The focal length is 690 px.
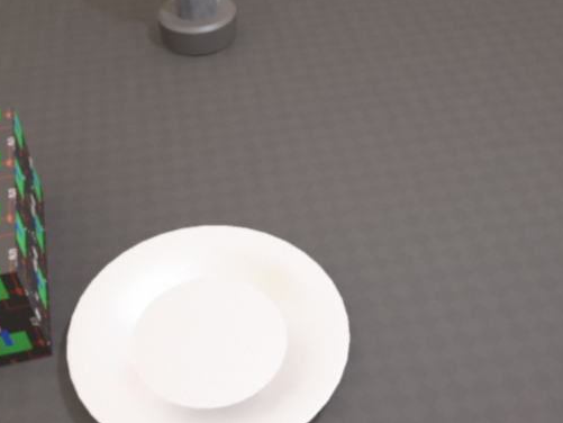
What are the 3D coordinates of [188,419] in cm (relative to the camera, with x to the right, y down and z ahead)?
(-6.2, 13.8, 45.3)

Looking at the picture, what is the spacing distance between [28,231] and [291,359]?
215 mm

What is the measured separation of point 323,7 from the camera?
2.776 feet

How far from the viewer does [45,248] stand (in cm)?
56.6

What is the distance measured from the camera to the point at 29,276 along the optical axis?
469 millimetres

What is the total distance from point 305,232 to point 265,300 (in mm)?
82

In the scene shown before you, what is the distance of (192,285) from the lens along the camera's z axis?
540 millimetres

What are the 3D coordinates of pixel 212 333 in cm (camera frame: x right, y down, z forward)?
(-5.1, 9.0, 50.8)

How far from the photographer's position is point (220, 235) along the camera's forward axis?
0.562m

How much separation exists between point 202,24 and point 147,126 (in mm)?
144

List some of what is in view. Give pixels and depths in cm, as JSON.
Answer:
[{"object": "plate", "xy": [208, 342], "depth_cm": 50.2}]

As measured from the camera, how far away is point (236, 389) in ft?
1.558

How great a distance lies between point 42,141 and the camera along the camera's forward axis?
26.46 inches

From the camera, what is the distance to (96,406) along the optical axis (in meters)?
0.450
